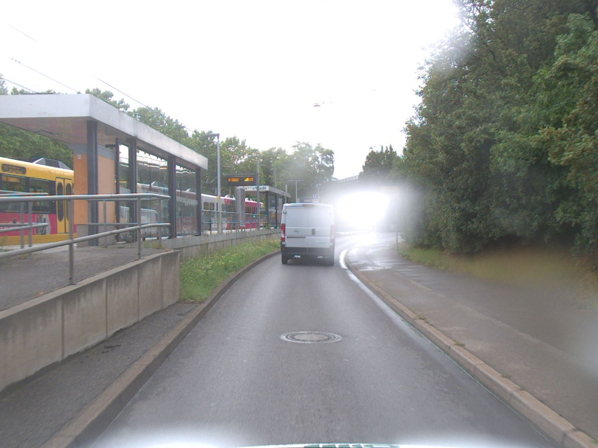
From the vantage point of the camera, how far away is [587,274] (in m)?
12.8

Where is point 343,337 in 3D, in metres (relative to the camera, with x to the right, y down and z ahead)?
(0.61, 1.47, 8.18)

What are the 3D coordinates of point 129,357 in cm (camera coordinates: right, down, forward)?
(-175, 132, 632)

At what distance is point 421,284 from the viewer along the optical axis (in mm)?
13826

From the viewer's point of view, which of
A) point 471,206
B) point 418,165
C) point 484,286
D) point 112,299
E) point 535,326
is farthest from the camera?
point 418,165

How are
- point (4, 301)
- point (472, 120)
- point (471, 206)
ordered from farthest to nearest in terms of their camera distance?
point (471, 206) → point (472, 120) → point (4, 301)

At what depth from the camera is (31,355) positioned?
517 cm

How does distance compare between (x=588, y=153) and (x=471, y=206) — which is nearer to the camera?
(x=588, y=153)

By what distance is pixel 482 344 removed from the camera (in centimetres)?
706

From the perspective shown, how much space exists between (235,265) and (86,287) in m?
10.9

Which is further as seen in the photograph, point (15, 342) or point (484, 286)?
point (484, 286)

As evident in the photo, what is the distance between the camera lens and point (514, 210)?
17.6 meters

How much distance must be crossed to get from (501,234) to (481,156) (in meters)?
2.44

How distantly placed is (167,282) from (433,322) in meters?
4.20

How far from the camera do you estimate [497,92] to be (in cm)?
1665

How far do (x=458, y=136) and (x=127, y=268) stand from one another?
38.5 feet

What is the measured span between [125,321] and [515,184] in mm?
11156

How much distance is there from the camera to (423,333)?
28.7ft

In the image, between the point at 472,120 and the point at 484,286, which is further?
the point at 472,120

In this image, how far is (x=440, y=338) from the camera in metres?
7.76

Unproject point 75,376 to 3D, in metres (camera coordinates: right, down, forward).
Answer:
(-2.02, 1.31, 5.53)

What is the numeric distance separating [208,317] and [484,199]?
420 inches

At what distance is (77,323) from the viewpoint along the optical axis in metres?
6.18
